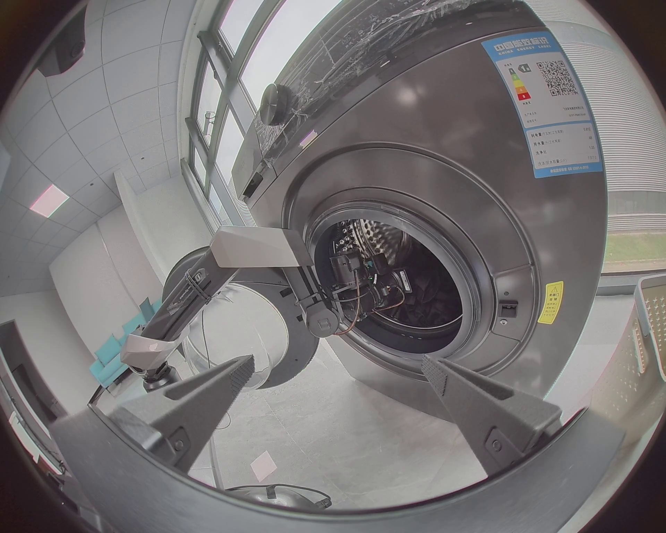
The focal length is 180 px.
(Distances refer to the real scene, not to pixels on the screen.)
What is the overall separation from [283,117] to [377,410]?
772mm

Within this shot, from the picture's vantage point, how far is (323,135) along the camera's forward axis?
0.587 feet

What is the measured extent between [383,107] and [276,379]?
62.1 cm

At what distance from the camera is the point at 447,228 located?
161 millimetres

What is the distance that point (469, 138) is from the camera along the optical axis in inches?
3.90

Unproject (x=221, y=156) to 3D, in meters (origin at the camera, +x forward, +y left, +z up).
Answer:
(1.826, 1.405, 1.378)

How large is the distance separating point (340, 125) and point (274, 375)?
0.582 meters

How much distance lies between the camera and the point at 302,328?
17.09 inches

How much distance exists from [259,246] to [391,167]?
0.195 meters

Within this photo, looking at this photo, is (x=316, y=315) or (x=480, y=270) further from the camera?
(x=316, y=315)

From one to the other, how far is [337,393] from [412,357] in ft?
1.538

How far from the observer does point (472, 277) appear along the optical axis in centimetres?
16.5

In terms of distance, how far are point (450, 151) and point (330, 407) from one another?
784 millimetres

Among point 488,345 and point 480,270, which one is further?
point 488,345

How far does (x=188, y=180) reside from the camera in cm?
274.0

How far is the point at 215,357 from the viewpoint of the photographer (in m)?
0.394

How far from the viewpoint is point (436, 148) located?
12.1cm

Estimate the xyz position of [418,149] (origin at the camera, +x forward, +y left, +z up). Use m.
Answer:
(0.131, -0.074, 0.101)

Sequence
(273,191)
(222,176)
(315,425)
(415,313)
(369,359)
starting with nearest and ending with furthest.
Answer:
(273,191), (415,313), (369,359), (315,425), (222,176)

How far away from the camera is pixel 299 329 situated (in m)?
0.435

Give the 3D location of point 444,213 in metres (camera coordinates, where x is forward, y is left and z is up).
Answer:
(0.155, -0.108, 0.051)

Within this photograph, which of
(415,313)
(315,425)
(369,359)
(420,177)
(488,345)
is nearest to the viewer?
(420,177)
